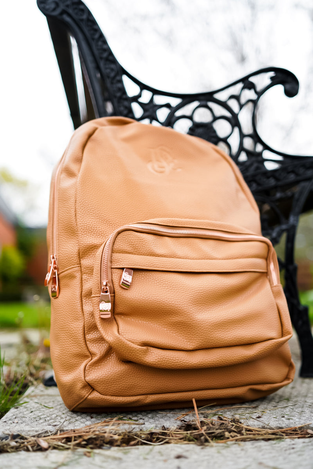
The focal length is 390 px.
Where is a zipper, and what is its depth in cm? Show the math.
Pixel: (173, 233)
Endpoints: (101, 265), (267, 238)
Size in pixels = √((267 − 101)² + (265 − 238)²) = 168 px
Actual size ≈ 21.7 cm
Depth = focal length × actual size / size in pixels = 390 × 21.7 / 168 = 50.4 cm
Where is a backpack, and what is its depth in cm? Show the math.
Pixel: (159, 274)
Endpoints: (108, 117), (202, 403)
Size in pixels = √((202 − 108)² + (403 − 117)²) = 301 px
Actual size ≈ 38.6 cm
Depth = focal length × actual size / size in pixels = 390 × 38.6 / 301 = 50.0 cm
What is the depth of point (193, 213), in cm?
56.9
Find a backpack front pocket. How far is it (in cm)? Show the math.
Pixel: (187, 296)
Endpoints: (94, 285), (277, 307)
Size in pixels = √((277 − 94)² + (307 − 285)²) = 184 px
Actual size ≈ 22.7 cm
Depth = focal length × actual size / size in pixels = 390 × 22.7 / 184 = 48.1 cm
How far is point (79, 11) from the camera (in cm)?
71.3
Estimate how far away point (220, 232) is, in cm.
53.9
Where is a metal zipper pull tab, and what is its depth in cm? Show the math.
Pixel: (54, 277)
Endpoints: (52, 255), (54, 297)
Size in pixels = √((54 − 52)² + (297 − 255)²) = 42 px
Actual size ≈ 5.5 cm
Depth = focal length × actual size / size in pixels = 390 × 5.5 / 42 = 51.1 cm
